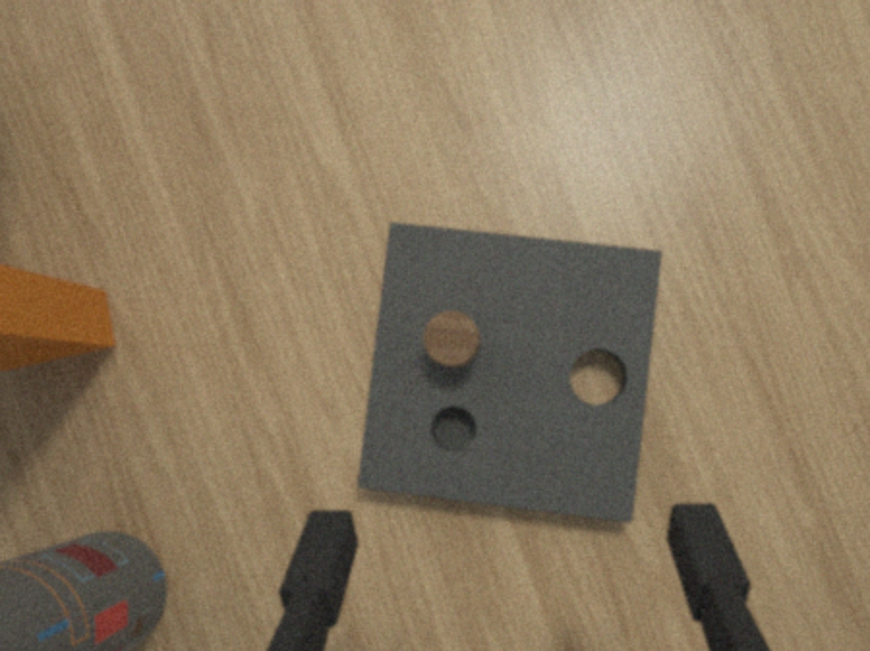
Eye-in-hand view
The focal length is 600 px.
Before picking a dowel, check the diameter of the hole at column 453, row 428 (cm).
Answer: 2 centimeters.
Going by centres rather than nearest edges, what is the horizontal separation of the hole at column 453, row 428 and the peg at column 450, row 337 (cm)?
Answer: 3 centimeters.
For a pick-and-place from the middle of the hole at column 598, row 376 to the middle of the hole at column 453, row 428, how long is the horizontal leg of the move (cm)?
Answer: 6 centimeters.
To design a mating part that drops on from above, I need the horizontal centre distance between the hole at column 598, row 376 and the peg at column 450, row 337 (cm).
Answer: 6 centimeters.
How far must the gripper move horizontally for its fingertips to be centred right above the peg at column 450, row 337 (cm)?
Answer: 6 centimeters.
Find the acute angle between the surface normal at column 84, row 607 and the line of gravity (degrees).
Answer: 89 degrees.
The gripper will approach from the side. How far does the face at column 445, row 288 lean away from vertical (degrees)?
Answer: 90 degrees.
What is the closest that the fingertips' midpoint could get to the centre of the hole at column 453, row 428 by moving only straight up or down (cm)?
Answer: 3 centimeters.
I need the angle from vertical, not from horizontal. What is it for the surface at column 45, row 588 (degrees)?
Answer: 0 degrees.
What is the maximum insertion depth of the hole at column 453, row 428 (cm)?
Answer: 1 centimeter.
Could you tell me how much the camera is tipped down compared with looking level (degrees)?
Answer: 80 degrees.
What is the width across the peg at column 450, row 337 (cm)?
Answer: 2 centimeters.
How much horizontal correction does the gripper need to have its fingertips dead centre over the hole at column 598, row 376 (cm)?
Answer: 5 centimeters.
